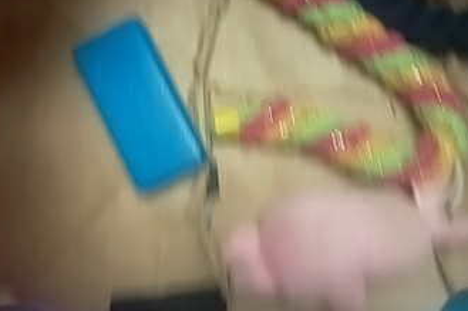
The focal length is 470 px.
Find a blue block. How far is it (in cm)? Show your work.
Location: (138, 100)
Edges: (105, 32), (176, 181)
Span in pixels = √((176 − 105)² + (181 − 32)²) = 165 px
True span ≈ 6.5 cm
Depth = focal length × true span ÷ span in pixels = 470 × 6.5 ÷ 165 = 18.5 cm
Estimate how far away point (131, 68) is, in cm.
18.1
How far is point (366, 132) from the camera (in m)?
0.18
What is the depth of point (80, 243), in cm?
19.3
